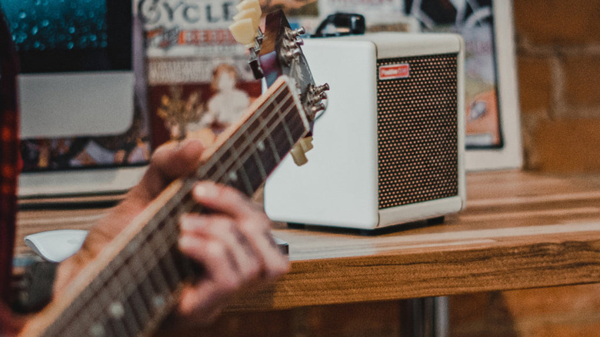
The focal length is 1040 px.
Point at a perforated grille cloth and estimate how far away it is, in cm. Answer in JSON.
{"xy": [418, 131], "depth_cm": 91.2}
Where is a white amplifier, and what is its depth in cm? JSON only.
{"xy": [380, 134], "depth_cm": 88.4}
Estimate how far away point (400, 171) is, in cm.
90.1
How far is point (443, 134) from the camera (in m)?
0.930
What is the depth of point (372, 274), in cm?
81.3
